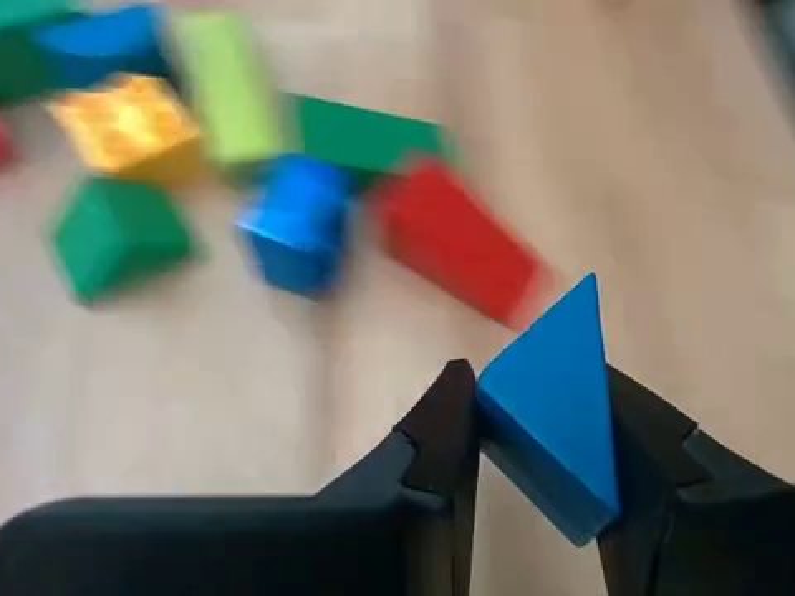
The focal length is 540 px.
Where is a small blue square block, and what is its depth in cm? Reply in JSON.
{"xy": [292, 224], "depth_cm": 15.6}
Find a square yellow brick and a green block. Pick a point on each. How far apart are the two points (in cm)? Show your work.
Square yellow brick: at (130, 126), depth ≈ 17.2 cm
Green block: at (123, 239), depth ≈ 15.8 cm
Gap in the image plane ≈ 3.9 cm
Depth gap = 17.2 − 15.8 = 1.4 cm
Distance = √(gap in the image plane² + depth gap²) = √(3.9² + 1.4²) = 4.1 cm
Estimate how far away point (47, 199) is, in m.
0.18
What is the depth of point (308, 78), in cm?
22.2
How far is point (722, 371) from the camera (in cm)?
19.2
